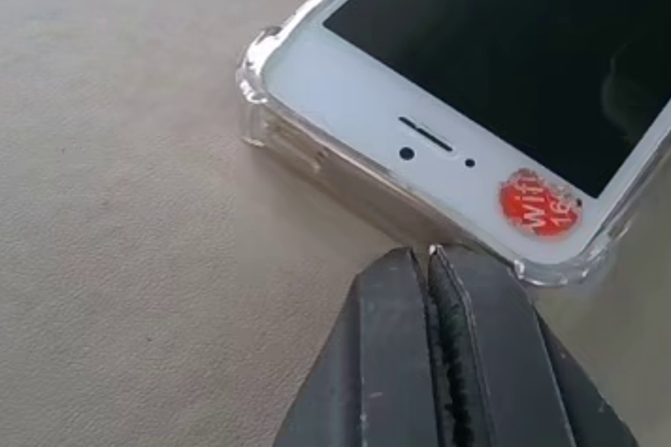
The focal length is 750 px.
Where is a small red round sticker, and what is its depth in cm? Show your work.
Location: (541, 202)
Edge pixels: (504, 183), (569, 231)
Size in the image = sqrt((569 - 504)^2 + (231 - 183)^2) = 81 px
Physical size: about 1.1 cm
Depth = focal length * physical size / size in the image = 750 * 1.1 / 81 = 10.2 cm
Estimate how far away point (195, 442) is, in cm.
9.2
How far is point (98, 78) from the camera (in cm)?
12.1
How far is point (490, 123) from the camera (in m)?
0.112
